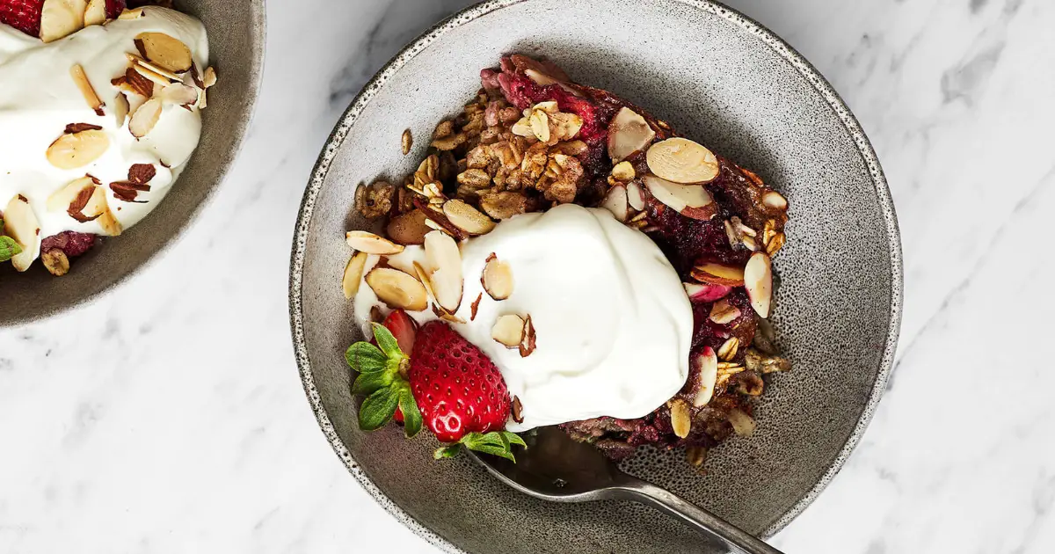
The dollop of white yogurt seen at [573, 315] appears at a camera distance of 250 mm.
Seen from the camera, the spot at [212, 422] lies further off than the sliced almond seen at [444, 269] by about 53 mm.
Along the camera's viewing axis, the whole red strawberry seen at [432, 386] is 245 mm out.
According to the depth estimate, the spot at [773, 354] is 290 mm from the camera.
